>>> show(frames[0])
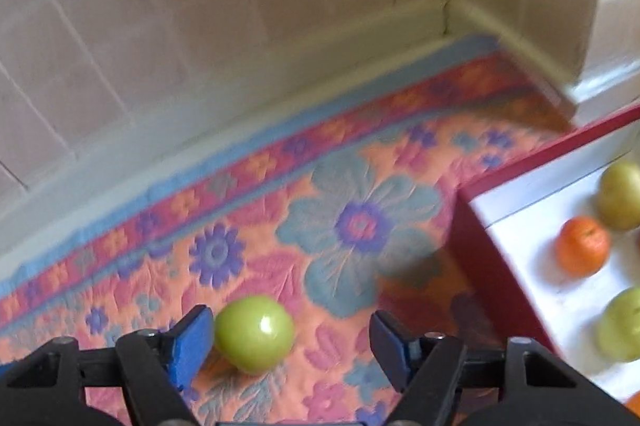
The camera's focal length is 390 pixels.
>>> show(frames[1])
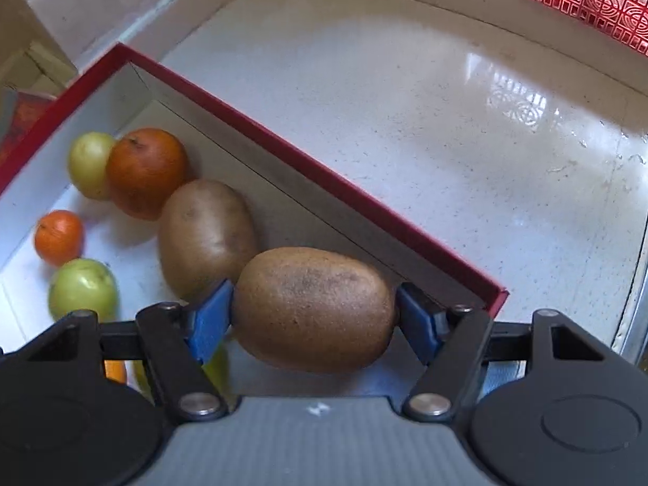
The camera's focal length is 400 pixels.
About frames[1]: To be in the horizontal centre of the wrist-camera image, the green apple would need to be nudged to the right.
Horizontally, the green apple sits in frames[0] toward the right.
